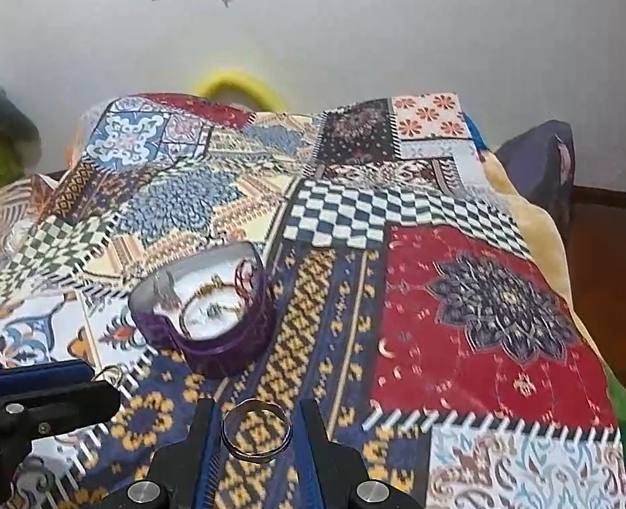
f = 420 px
Tell me whether the spot at pixel (232, 469) is closer to the camera than the spot at pixel (255, 382).
yep
Tell me how far it is between the spot at pixel (183, 458) and the spot at pixel (223, 251).
0.228 metres
Which of these two is further from the camera: the spot at pixel (223, 251), the spot at pixel (38, 134)?
the spot at pixel (38, 134)
